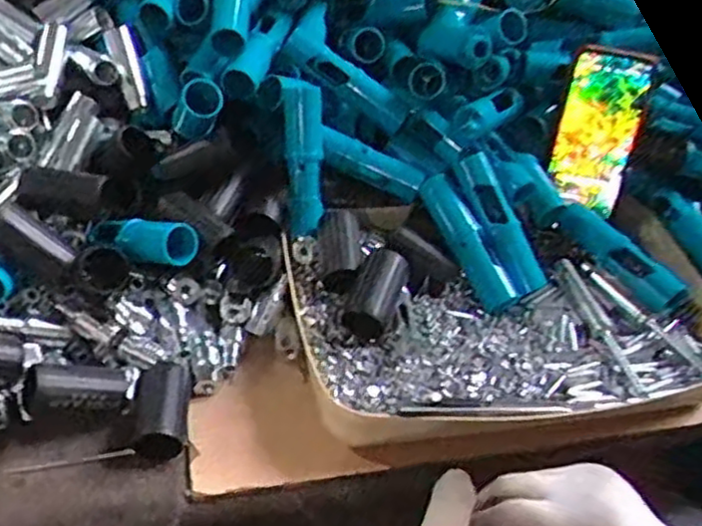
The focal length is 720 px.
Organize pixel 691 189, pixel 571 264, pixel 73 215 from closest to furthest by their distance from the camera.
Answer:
pixel 73 215
pixel 571 264
pixel 691 189

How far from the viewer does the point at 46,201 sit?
532 mm

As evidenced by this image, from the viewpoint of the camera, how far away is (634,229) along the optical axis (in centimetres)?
63.2

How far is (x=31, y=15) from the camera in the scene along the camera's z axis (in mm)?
604

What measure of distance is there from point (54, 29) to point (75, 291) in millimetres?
250

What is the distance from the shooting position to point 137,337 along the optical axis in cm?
53.3

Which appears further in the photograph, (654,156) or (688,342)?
(654,156)

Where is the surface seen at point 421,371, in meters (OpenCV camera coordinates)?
(0.049, 0.075, 0.500)

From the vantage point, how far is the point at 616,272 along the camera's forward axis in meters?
0.592

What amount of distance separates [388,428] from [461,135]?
0.257m

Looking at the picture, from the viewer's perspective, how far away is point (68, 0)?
2.052 ft

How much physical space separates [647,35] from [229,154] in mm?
383

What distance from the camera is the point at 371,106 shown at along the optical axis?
0.613 metres

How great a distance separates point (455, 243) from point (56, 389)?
1.031ft

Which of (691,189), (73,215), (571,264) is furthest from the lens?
(691,189)

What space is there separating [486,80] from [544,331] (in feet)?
0.725

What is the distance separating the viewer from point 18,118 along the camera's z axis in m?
0.561

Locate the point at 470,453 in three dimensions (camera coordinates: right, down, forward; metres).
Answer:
(0.085, 0.137, 0.514)

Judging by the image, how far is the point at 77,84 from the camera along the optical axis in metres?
0.602

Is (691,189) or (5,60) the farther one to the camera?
(691,189)

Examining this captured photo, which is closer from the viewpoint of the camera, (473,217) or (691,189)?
(473,217)

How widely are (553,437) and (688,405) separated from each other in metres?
0.109

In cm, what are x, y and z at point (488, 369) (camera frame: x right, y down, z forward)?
(9.8, 7.6, 51.3)
